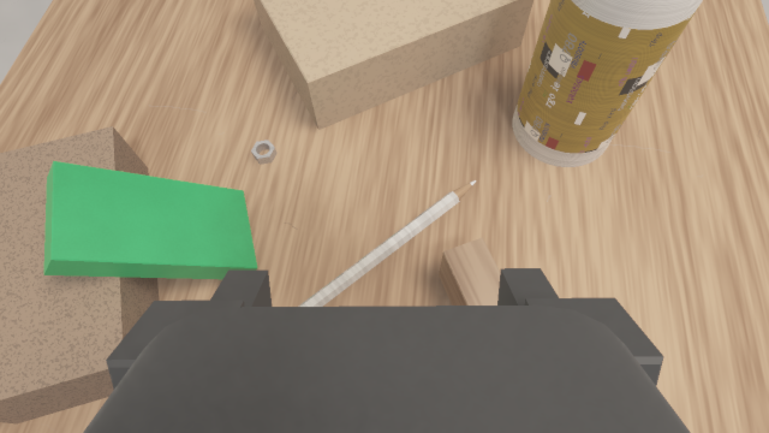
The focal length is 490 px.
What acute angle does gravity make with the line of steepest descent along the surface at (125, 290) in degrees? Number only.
2
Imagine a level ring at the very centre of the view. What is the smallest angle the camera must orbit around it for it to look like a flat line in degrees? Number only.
63
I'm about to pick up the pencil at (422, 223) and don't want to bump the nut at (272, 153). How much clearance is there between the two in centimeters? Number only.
8.8
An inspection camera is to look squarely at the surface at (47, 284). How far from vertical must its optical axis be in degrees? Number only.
0
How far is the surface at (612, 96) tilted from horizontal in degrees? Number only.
90
